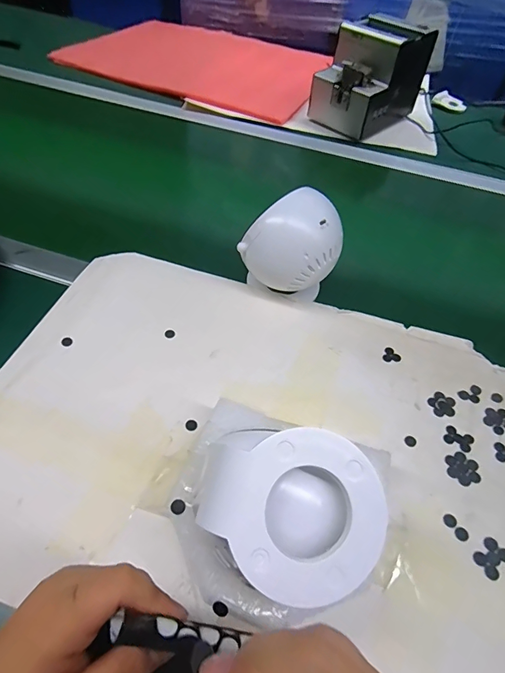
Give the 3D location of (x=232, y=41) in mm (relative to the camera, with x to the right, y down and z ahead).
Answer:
(-51, -748, 1028)

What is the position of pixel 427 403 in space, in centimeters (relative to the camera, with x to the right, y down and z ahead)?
(17.1, 6.6, 39.7)

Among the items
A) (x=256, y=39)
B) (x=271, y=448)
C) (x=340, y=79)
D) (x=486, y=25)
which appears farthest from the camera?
(x=256, y=39)

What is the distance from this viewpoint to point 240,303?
45.6 cm

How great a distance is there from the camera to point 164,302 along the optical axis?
450 millimetres

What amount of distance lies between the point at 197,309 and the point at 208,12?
99.2cm

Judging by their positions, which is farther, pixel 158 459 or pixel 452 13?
pixel 452 13

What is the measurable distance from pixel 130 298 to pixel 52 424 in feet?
0.514

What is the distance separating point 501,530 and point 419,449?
84 mm

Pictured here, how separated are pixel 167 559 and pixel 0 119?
96.4cm

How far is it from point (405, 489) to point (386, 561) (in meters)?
0.061

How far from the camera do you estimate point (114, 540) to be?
0.992 feet

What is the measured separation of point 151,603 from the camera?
18.2 cm

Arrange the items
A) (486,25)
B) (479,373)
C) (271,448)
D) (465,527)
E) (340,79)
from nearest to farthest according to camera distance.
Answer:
(271,448) → (465,527) → (479,373) → (340,79) → (486,25)

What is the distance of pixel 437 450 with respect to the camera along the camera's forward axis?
36.7 centimetres

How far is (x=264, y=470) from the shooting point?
0.697ft

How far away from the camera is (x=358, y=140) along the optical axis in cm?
73.4

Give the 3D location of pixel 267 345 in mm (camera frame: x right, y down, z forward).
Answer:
(15, 9, 423)

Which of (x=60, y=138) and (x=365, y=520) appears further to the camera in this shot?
(x=60, y=138)

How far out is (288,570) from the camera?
20.3 cm

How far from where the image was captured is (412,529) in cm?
31.9

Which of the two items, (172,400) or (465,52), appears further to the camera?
(465,52)

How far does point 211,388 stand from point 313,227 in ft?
0.601
